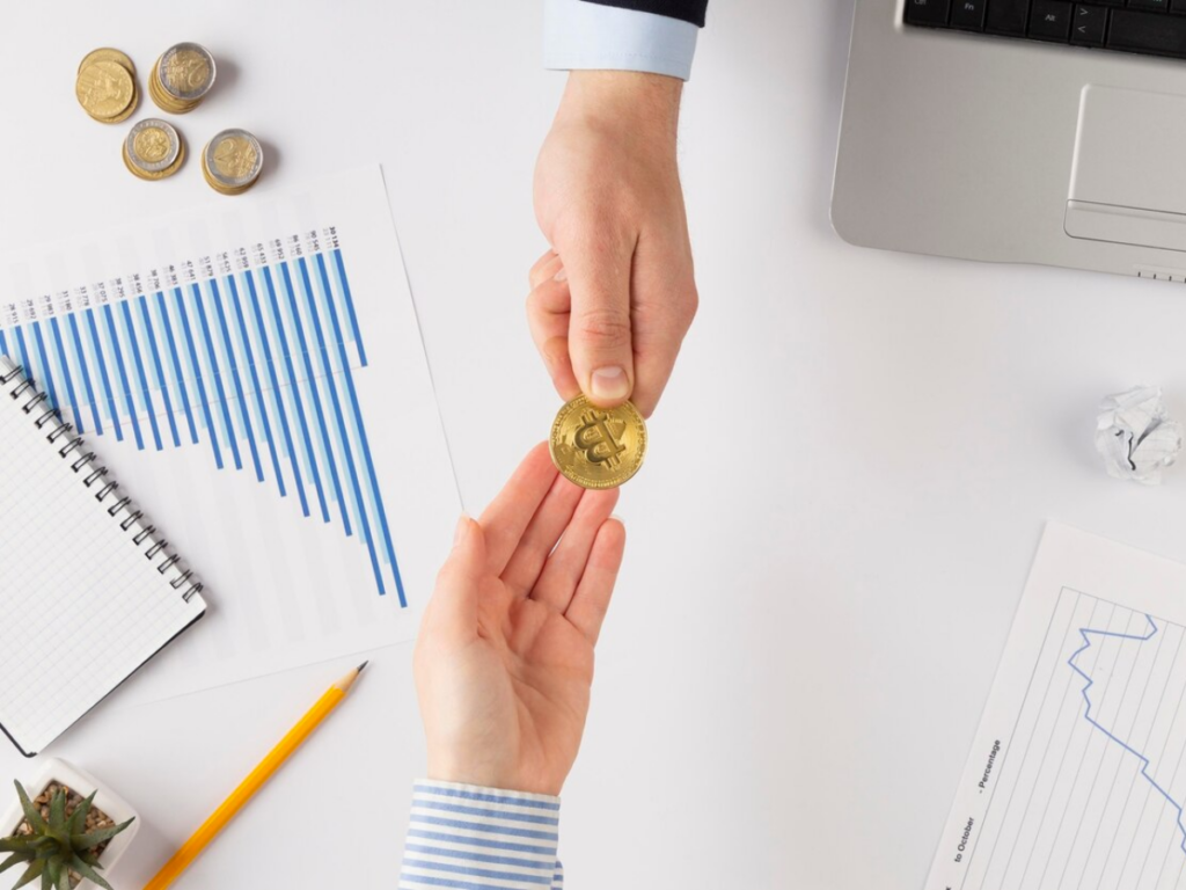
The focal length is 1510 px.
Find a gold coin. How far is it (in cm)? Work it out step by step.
Position in the image: (598, 443)
Edges: (549, 439), (645, 446)
Size in the image = √((645 − 549)² + (446 − 439)²) = 96 px
True size ≈ 4.0 cm
Distance from the camera = focal length × true size ÷ size in the image = 1510 × 4.0 ÷ 96 = 62.9 cm
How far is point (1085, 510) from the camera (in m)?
0.669
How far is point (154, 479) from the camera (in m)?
0.670
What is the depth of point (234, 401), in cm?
67.3
